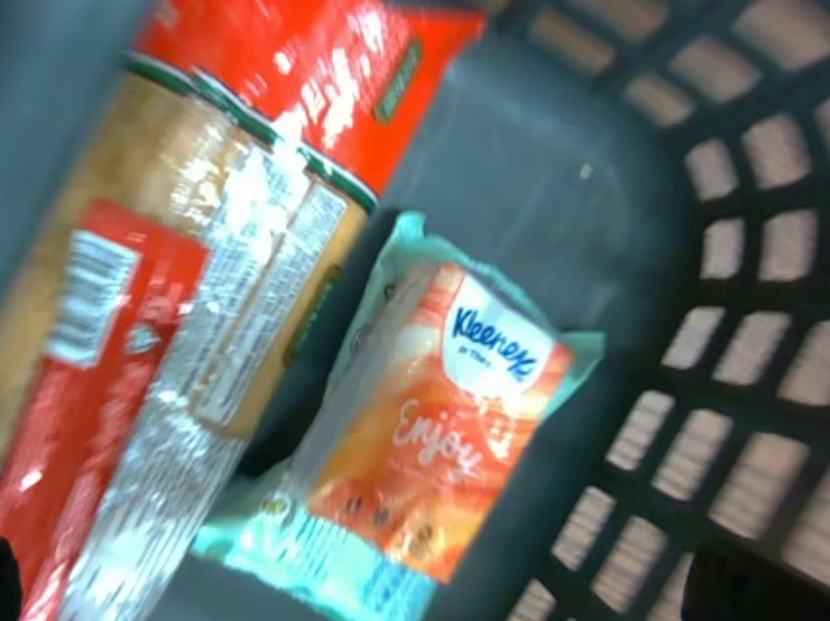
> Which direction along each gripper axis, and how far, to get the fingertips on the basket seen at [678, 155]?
11.2 cm right, 4.0 cm up, 13.9 cm forward
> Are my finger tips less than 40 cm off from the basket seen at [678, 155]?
yes
